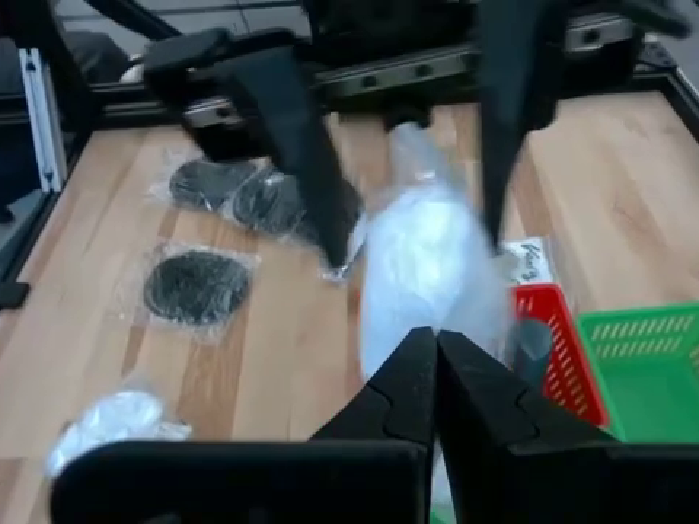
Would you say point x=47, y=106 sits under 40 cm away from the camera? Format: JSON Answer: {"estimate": false}
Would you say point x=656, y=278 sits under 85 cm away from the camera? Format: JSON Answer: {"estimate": true}
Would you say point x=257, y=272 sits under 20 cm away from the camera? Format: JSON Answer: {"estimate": false}
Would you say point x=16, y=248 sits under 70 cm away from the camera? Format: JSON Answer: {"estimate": true}
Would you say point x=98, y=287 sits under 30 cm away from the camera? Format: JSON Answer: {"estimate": false}
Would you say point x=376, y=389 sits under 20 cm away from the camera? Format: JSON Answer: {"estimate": true}
